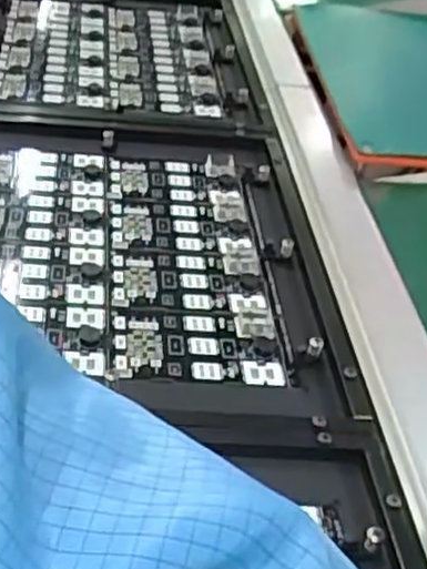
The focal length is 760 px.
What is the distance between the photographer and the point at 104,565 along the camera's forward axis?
146 millimetres

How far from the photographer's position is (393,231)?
587mm

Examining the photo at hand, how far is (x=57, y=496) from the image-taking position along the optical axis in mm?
160

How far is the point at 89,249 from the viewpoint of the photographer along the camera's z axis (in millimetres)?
494

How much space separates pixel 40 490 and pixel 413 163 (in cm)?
51.3

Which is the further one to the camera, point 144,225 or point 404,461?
point 144,225

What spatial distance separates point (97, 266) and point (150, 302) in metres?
0.043

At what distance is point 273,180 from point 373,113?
37.4 centimetres

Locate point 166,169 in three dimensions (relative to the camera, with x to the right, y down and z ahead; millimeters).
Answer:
(-37, -88, 586)

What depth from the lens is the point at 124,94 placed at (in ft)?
2.203

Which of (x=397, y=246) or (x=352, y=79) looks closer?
(x=397, y=246)

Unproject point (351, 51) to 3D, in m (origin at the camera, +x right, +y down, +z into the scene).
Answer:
(0.152, -0.264, 0.895)

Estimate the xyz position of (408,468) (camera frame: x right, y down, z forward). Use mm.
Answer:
(93, 89, 387)

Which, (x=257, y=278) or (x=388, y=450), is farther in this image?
(x=257, y=278)

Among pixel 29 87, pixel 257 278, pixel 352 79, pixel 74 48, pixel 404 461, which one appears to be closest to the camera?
pixel 404 461

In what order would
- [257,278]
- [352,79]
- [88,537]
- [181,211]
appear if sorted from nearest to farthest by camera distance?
[88,537] → [257,278] → [181,211] → [352,79]

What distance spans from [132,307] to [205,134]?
0.228 metres

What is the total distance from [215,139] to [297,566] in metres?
0.503

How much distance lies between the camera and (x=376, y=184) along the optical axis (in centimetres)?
60.2

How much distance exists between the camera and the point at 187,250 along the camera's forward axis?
0.515m

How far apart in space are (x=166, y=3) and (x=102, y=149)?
13.55 inches

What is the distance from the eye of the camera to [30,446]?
16.6 centimetres

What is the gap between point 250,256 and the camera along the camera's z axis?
51.4cm
